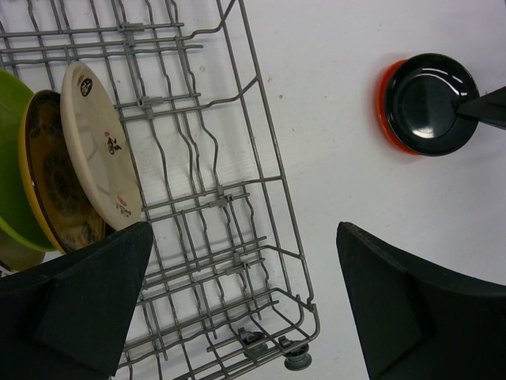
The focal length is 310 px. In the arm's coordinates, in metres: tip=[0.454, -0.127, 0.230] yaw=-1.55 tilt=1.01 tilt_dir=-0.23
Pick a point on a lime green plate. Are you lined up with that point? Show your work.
Lime green plate: pixel (18, 222)
Going straight down, the gripper lands at: (181, 223)
Gap right in the image ≈ -0.122 m
Gap up in the image ≈ 0.003 m
Image right, in the arm's axes = (cos(yaw), sin(yaw)) = (cos(-1.55), sin(-1.55)) = (0.021, -1.000)
Image up, in the arm's axes = (-sin(yaw), cos(yaw)) = (1.000, 0.021)
Move = gap right * image right + gap up * image up = -0.122 * (0.021, -1.000) + 0.003 * (1.000, 0.021) = (0.000, 0.122) m
Target = tip + move = (0.454, -0.127) + (0.000, 0.122) = (0.454, -0.005) m
Distance to move = sqrt(0.000^2 + 0.122^2) = 0.122 m
Lined up (within 0.02 m)? 0.122 >= 0.02, so no
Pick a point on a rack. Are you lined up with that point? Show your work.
Rack: pixel (225, 306)
Going straight down, the gripper lands at: (181, 223)
Gap right in the image ≈ 0.056 m
Gap up in the image ≈ -0.100 m
Image right, in the arm's axes = (cos(yaw), sin(yaw)) = (cos(-1.55), sin(-1.55)) = (0.021, -1.000)
Image up, in the arm's axes = (-sin(yaw), cos(yaw)) = (1.000, 0.021)
Move = gap right * image right + gap up * image up = 0.056 * (0.021, -1.000) + (-0.100) * (1.000, 0.021) = (-0.099, -0.058) m
Target = tip + move = (0.454, -0.127) + (-0.099, -0.058) = (0.355, -0.185) m
Distance to move = sqrt((-0.099)^2 + (-0.058)^2) = 0.115 m
Lined up (within 0.02 m)? 0.115 >= 0.02, so no
